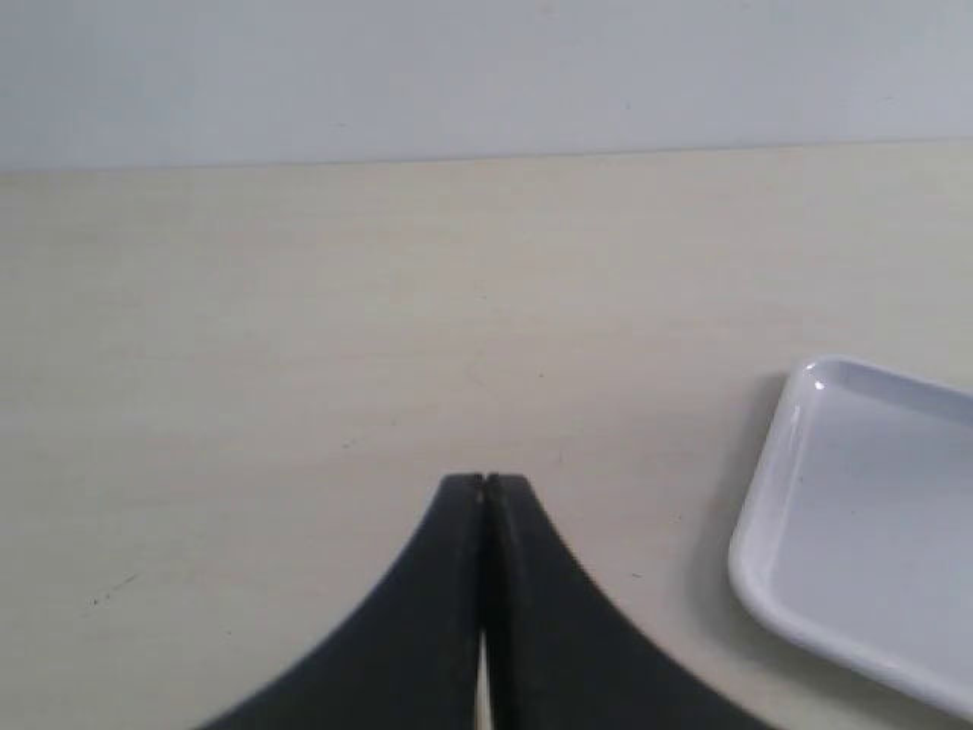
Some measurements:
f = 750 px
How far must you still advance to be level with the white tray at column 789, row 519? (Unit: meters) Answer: 0.185 meters
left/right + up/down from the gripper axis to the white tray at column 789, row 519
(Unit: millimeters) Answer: 135 millimeters right / 125 millimeters down
